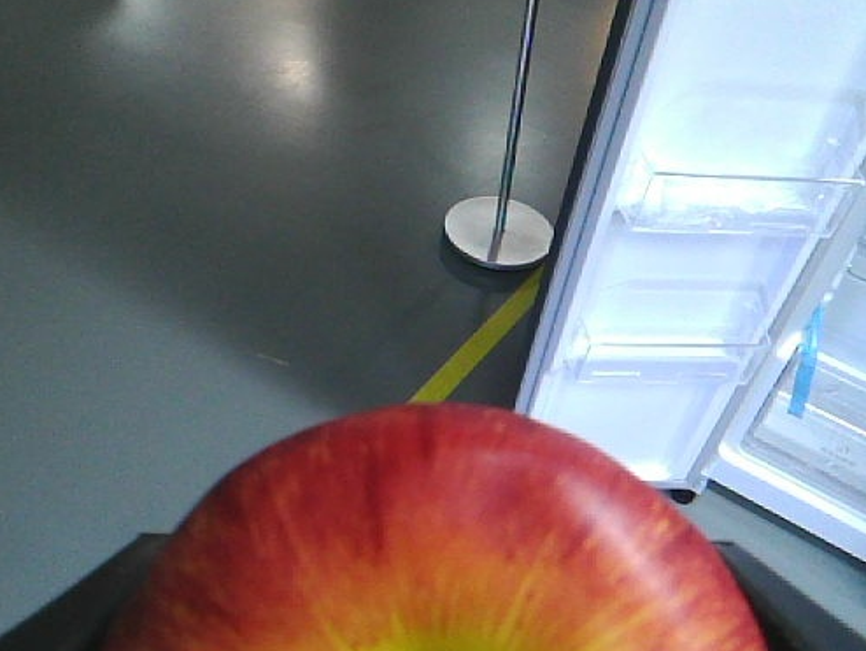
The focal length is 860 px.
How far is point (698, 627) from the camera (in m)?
0.085
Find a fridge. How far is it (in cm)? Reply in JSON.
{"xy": [770, 325], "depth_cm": 128.4}
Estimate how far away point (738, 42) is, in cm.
95.5
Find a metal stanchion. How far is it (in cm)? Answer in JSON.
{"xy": [498, 232], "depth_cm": 209.3}
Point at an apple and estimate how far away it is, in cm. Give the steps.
Position in the image: (428, 622)
Endpoints: (116, 618), (752, 618)
Apparent size = 752 − 116 = 636 px
Real size ≈ 6.6 cm
Distance from the camera = focal length × real size ÷ apparent size = 860 × 6.6 ÷ 636 = 8.9 cm
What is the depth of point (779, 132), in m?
1.050
